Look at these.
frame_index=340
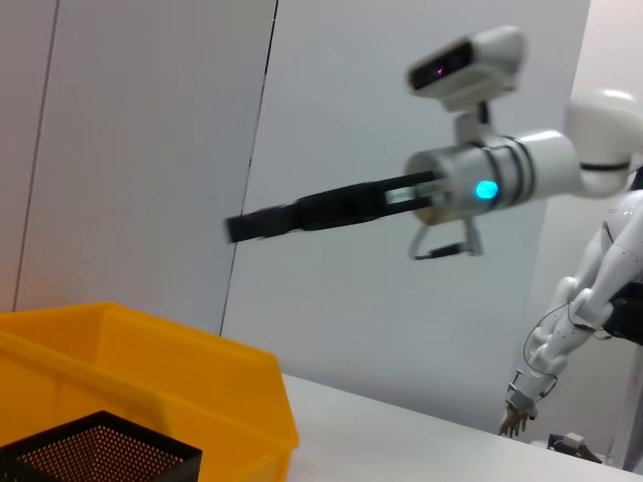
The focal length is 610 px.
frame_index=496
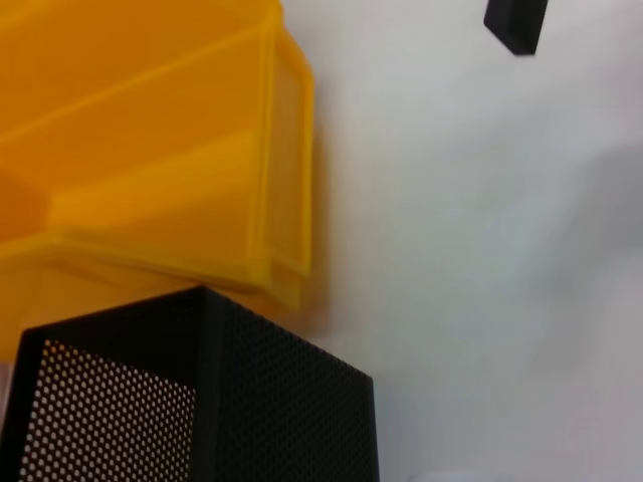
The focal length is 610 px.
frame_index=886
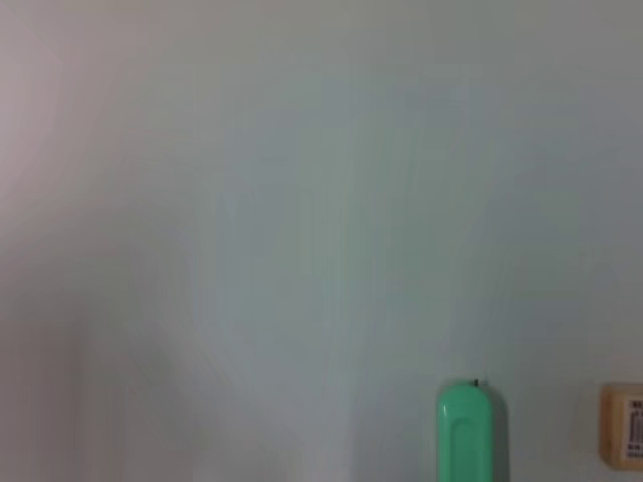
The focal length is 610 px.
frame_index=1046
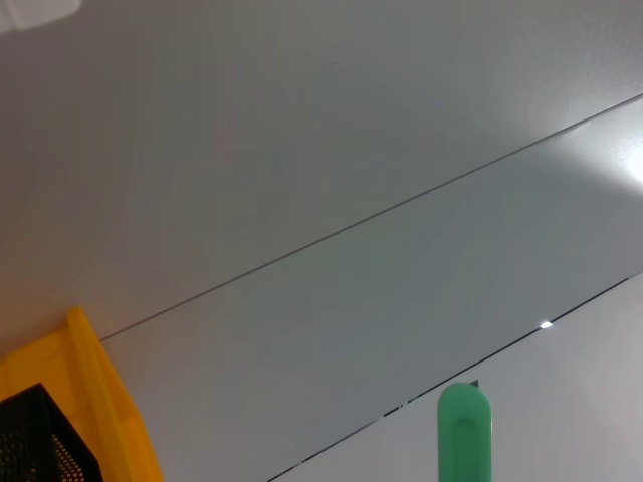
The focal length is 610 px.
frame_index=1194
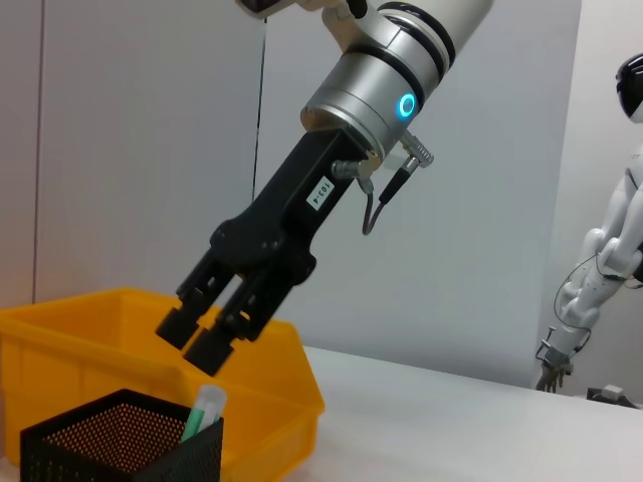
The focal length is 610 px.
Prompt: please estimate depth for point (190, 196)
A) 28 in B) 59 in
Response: A) 28 in

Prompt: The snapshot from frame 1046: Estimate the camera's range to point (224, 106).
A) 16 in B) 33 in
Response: A) 16 in

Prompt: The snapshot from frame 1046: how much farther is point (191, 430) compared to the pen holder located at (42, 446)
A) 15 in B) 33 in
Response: A) 15 in

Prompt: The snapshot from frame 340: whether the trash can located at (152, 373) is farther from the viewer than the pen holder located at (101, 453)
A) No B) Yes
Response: B) Yes

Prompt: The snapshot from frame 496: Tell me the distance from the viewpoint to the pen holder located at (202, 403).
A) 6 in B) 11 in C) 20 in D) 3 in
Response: A) 6 in

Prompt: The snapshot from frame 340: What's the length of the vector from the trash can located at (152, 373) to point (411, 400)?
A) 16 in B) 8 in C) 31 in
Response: A) 16 in

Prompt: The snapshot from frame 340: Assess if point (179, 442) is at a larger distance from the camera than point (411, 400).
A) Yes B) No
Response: B) No

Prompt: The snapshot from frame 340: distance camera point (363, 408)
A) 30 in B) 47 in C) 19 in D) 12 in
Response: A) 30 in

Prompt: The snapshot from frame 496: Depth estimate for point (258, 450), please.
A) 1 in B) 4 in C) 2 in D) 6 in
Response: D) 6 in

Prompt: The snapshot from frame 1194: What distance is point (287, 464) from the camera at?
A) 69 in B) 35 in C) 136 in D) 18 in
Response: D) 18 in

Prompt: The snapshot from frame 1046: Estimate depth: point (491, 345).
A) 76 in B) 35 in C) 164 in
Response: B) 35 in

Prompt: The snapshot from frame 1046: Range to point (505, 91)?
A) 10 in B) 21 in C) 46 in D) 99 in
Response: B) 21 in

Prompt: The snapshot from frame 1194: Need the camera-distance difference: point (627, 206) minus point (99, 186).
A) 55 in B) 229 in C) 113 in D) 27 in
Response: A) 55 in

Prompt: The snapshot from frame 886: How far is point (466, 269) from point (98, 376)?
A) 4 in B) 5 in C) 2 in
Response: B) 5 in

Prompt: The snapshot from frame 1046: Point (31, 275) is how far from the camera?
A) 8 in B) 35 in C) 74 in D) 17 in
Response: D) 17 in

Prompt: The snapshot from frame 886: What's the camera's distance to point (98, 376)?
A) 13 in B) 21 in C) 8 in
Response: C) 8 in

